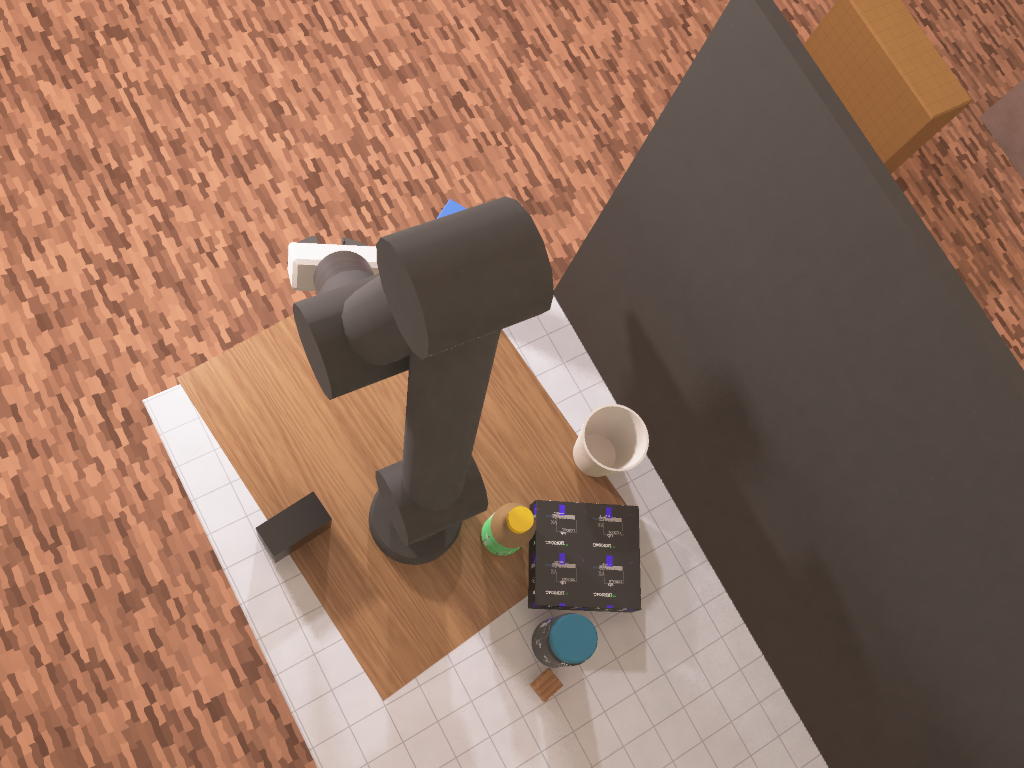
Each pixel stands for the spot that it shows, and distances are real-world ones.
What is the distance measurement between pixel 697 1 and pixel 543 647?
76.86 inches

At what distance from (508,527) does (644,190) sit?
0.534m

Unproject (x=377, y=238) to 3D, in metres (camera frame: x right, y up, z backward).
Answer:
(-0.297, 0.322, -2.083)

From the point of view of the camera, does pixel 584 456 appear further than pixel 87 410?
No

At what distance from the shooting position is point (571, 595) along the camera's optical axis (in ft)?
3.846

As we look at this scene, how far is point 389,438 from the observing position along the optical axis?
48.34 inches

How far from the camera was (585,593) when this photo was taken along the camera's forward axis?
1.177m

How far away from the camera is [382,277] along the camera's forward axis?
67.4 centimetres

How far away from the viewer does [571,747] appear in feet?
3.787

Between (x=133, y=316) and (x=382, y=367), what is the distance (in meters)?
1.315

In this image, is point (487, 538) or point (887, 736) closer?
point (487, 538)

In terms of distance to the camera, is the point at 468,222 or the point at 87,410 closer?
the point at 468,222

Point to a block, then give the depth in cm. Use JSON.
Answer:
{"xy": [546, 685], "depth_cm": 115.7}

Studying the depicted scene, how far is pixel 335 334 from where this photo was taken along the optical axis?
0.764 metres

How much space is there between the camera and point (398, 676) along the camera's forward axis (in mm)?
1139

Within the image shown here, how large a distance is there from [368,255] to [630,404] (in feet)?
2.663

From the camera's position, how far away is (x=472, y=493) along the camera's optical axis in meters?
1.007

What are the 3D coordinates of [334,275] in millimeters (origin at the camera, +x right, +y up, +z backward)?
(-164, 100, -869)
